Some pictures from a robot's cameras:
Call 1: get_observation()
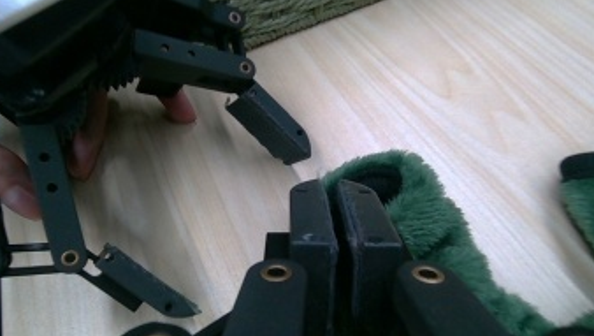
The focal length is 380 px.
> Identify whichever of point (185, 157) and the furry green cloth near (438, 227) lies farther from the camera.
point (185, 157)
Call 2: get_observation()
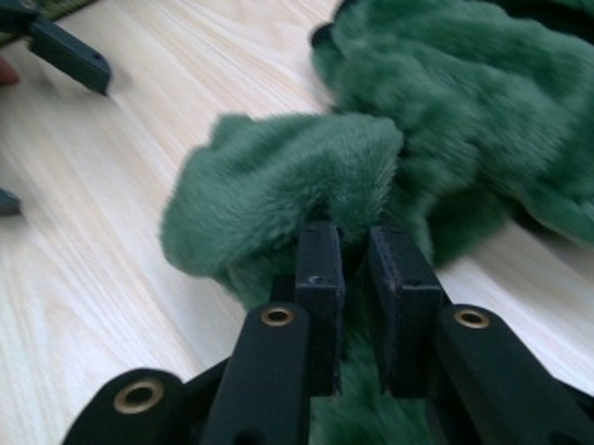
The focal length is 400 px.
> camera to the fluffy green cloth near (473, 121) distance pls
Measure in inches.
4.9
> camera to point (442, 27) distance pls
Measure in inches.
6.0
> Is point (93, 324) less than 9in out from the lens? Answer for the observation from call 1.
yep
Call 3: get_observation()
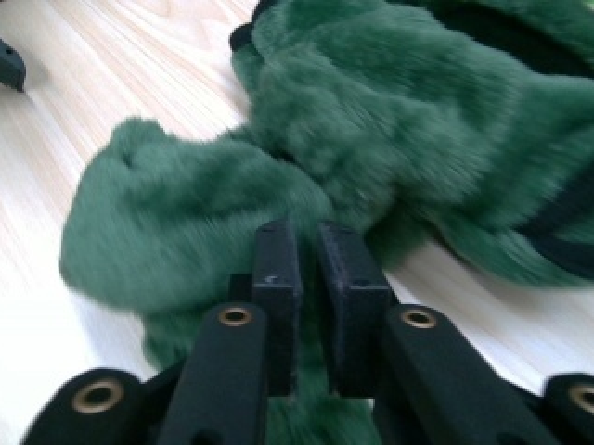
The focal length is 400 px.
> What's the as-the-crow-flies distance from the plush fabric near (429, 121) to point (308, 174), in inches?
1.6
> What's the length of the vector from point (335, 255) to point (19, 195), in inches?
6.4
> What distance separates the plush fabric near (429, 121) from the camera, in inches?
5.0
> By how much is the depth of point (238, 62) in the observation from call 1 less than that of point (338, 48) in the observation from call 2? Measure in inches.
1.0
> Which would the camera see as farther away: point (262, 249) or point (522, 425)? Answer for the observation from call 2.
point (262, 249)
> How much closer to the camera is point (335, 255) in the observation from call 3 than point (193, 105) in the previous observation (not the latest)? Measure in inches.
5.2
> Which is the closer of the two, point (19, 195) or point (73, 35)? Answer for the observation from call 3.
point (19, 195)
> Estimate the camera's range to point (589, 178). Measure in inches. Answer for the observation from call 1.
5.9
